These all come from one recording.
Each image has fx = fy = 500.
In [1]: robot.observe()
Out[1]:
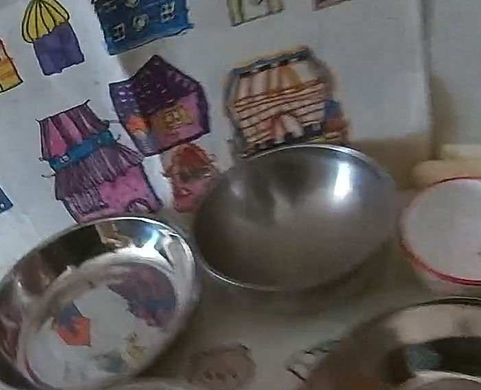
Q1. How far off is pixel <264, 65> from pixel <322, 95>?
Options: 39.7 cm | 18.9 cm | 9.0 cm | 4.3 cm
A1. 4.3 cm

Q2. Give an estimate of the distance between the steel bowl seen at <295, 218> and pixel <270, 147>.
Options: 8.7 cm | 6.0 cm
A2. 6.0 cm

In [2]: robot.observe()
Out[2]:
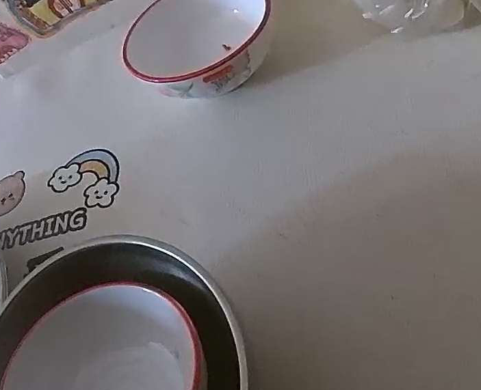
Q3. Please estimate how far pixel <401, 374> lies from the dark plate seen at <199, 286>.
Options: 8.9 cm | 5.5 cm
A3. 8.9 cm

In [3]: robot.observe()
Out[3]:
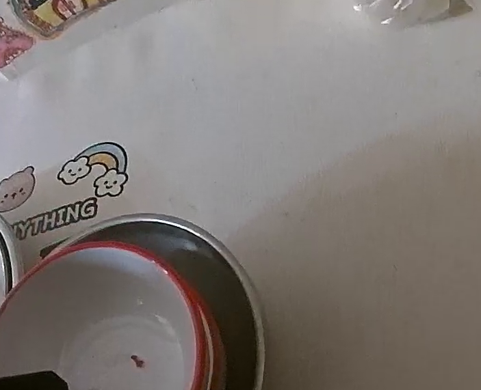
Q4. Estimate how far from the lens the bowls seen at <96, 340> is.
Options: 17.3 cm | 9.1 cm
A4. 17.3 cm

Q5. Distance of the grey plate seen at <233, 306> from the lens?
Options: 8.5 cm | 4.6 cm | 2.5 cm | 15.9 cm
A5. 15.9 cm

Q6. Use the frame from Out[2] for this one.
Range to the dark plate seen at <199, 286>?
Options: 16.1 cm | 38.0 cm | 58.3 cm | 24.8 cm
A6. 16.1 cm

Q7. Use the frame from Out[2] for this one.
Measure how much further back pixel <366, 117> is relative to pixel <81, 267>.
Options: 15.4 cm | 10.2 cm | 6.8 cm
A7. 6.8 cm

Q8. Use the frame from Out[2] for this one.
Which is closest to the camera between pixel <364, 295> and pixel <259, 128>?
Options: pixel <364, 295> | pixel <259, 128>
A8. pixel <364, 295>

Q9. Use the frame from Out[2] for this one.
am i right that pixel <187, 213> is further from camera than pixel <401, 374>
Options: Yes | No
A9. Yes

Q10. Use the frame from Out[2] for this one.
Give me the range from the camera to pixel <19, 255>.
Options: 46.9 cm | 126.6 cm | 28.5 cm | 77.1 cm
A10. 28.5 cm

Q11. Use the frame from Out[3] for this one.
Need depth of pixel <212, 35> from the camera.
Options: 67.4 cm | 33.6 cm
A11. 33.6 cm

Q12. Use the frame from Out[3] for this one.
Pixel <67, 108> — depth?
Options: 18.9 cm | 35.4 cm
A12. 35.4 cm

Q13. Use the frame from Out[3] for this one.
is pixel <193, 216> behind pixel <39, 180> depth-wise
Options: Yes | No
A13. No

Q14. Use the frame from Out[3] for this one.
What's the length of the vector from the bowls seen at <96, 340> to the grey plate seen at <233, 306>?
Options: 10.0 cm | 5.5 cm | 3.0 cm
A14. 5.5 cm

